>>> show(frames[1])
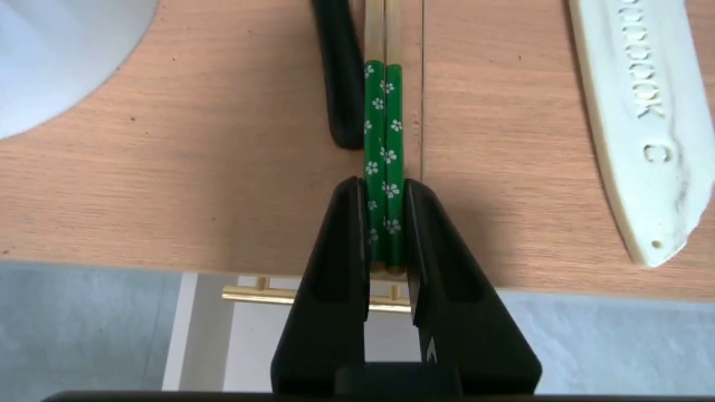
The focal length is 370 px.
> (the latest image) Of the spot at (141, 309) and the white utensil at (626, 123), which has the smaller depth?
white utensil at (626, 123)
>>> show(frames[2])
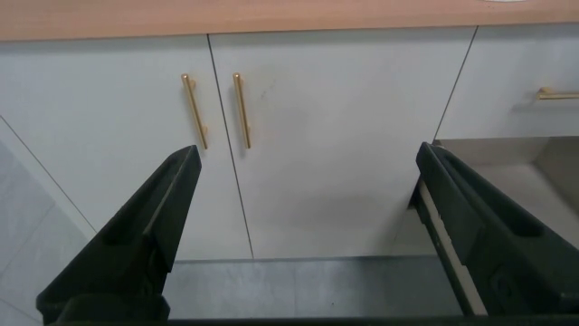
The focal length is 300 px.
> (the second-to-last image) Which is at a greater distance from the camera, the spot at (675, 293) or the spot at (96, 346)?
spot at (96, 346)
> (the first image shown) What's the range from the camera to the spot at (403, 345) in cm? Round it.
52
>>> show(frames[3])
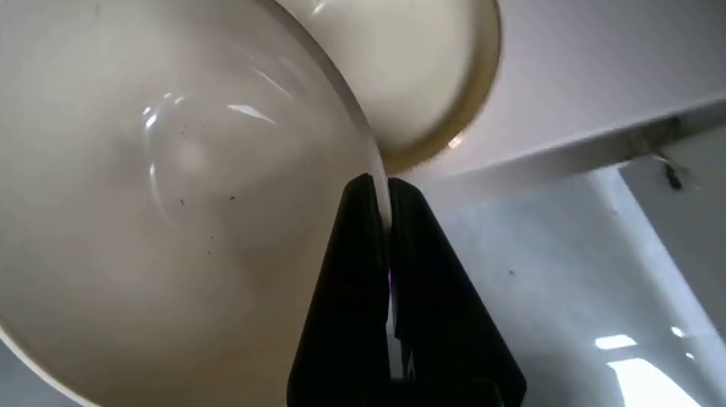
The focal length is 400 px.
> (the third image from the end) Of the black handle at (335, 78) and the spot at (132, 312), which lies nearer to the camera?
black handle at (335, 78)
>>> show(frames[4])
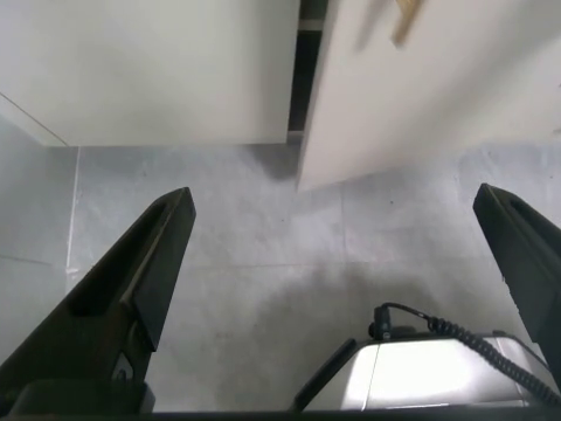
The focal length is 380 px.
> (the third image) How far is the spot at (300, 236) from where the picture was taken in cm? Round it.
18
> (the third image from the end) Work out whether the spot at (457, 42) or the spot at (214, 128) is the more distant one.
spot at (214, 128)
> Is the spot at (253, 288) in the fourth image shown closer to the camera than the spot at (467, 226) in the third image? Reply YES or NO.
NO
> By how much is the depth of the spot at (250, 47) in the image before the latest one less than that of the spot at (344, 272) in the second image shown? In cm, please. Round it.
79
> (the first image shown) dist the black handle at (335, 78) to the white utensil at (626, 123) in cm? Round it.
13
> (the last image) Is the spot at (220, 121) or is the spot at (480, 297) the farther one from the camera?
spot at (480, 297)
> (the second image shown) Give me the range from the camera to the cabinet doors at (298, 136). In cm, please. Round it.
56
